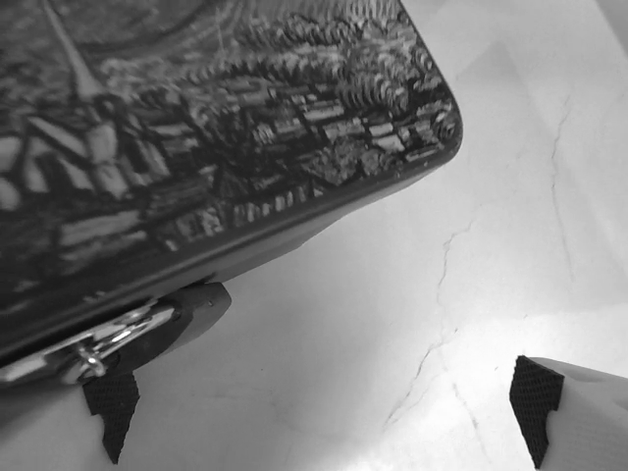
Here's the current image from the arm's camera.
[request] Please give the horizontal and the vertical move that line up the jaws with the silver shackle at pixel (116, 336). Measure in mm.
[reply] left: 35; up: 29
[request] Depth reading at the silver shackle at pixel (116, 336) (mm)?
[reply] 64
